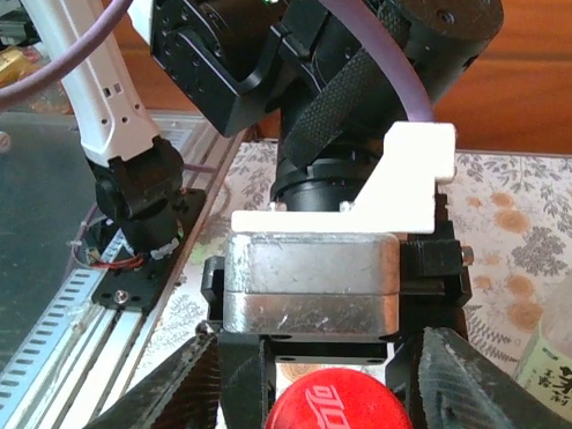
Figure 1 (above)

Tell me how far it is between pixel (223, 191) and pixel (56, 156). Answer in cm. Around 29.6 centimetres.
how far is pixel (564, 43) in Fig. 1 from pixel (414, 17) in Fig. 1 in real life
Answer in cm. Somewhere around 61.0 centimetres.
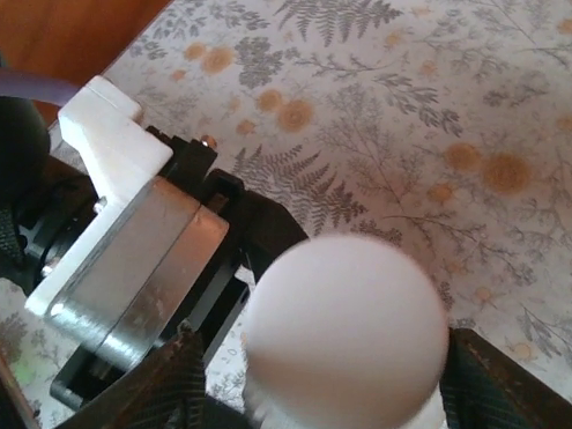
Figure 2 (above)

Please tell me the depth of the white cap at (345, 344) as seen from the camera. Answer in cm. Around 8.1 centimetres.
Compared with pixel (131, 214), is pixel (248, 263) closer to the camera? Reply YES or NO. NO
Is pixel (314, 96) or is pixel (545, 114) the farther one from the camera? Pixel (314, 96) lies farther out.
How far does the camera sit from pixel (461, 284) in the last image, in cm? It's roughly 34.4 centimetres from the lens.
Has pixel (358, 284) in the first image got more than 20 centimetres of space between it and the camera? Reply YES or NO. NO
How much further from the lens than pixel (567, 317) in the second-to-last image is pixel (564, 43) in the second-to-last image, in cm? It's 31.3 centimetres farther away.
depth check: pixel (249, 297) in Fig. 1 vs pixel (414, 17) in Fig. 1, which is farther Pixel (414, 17) in Fig. 1, it's more distant.
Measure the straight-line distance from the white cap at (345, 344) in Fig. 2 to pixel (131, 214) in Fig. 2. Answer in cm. Looks like 5.8 centimetres.
